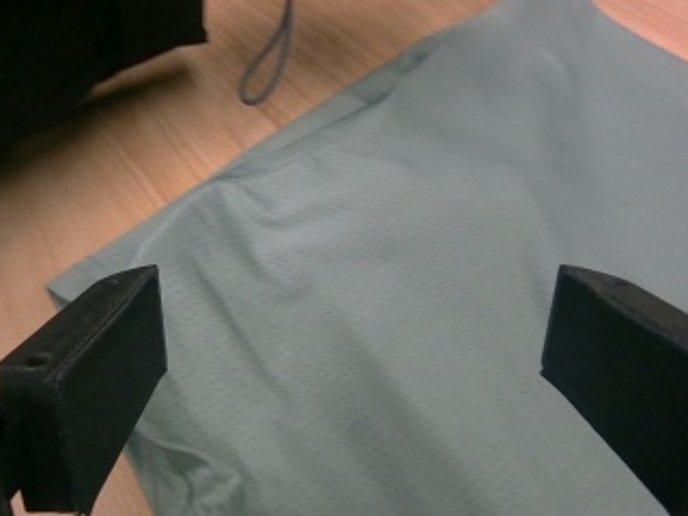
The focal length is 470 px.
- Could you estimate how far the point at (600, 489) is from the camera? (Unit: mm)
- about 151 mm
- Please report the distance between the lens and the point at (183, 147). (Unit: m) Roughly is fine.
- about 0.22 m
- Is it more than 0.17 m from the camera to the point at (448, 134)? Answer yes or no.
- yes
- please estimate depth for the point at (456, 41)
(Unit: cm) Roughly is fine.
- about 26 cm
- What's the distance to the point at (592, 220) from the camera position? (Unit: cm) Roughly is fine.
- about 20 cm
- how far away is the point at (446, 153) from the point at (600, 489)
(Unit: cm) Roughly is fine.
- about 14 cm
